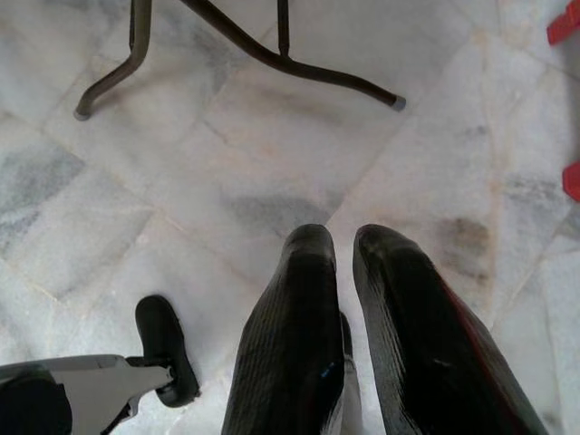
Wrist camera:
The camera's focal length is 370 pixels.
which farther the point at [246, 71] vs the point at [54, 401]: the point at [246, 71]
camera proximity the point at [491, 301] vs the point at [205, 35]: the point at [491, 301]
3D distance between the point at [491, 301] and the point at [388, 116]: 379mm
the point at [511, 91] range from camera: 680mm
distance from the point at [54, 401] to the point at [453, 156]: 677mm
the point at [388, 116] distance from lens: 688mm
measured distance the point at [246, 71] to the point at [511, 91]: 510mm
